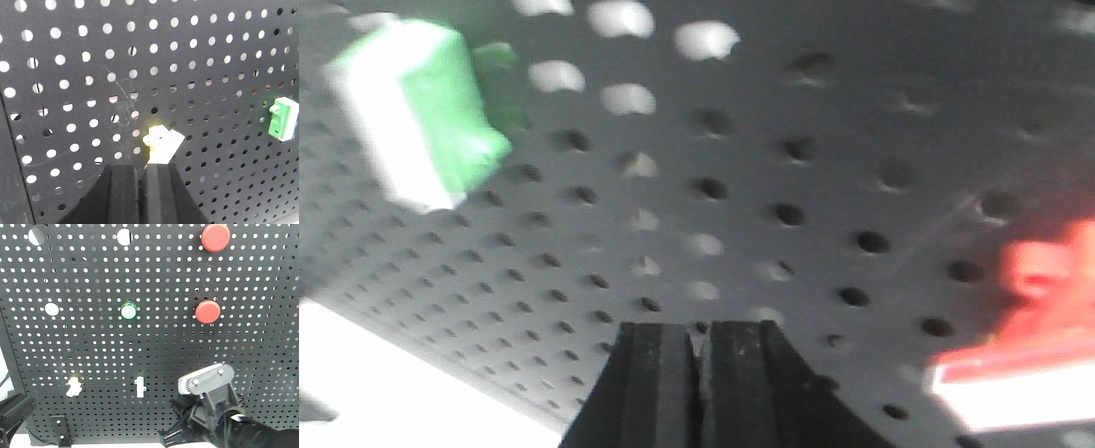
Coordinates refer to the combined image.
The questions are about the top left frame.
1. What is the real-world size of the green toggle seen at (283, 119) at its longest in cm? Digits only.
3.8
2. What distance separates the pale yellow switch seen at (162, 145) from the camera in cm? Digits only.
20.8
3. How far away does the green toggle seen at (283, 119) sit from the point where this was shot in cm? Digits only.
24.6
